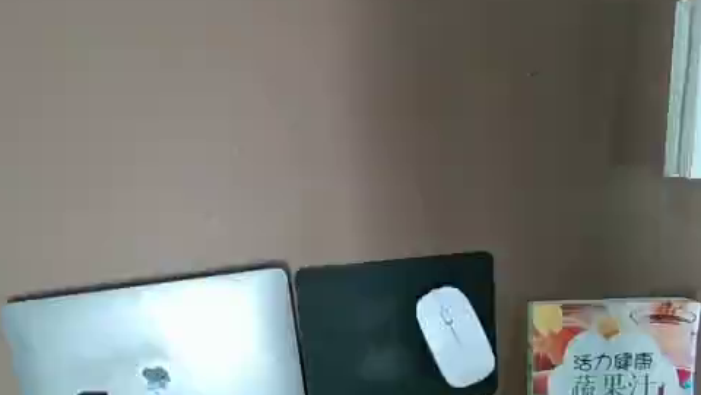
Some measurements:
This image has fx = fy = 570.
If a gripper meant to grasp the leftmost of the white rounded mouse or the silver-grey laptop in the image slipped onto the other one, which did it end up grasping?
Answer:
the white rounded mouse
If this photo were flipped left-to-right, would the silver-grey laptop appear to the right or left of the white rounded mouse?
Answer:
right
Which would need the smaller protective sleeve, the white rounded mouse or the silver-grey laptop?
Answer:
the white rounded mouse
Imagine wiping the image blank with a sideways stroke beginning at the left border. Does the book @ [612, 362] vanish ahead of the centre point?
Answer:
no
If a lid made to fit the white rounded mouse were put over the silver-grey laptop, would it be too small?
Answer:
yes
